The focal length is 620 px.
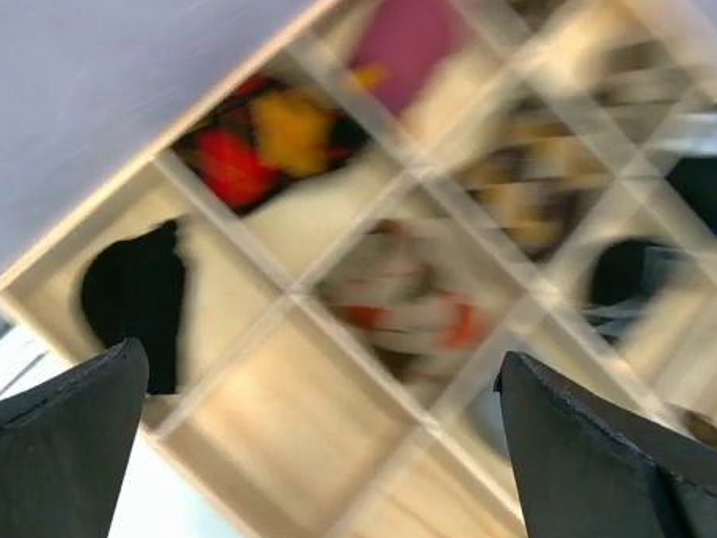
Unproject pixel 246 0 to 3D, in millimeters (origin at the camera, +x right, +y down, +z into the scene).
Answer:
(-55, -132, 305)

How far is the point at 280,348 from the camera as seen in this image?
0.38 meters

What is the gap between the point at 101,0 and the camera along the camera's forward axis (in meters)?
0.21

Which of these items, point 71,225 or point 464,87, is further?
point 464,87

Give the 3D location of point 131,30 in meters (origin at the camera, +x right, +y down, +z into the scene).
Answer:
(-0.089, -0.093, 0.241)

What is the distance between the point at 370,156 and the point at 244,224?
0.09m

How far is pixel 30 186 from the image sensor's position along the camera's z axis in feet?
0.90

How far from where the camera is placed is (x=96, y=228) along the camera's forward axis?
349 mm

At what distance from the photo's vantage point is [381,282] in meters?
0.35

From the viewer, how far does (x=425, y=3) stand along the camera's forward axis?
38.7cm

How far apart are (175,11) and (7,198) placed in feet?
0.36

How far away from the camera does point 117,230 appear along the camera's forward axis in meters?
0.36

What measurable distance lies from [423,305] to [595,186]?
14.4 cm

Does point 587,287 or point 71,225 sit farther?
point 587,287

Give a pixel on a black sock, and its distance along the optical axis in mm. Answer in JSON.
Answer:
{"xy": [137, 302], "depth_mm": 343}

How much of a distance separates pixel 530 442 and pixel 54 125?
222 mm

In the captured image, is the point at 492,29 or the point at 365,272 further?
the point at 492,29

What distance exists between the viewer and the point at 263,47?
0.36 m
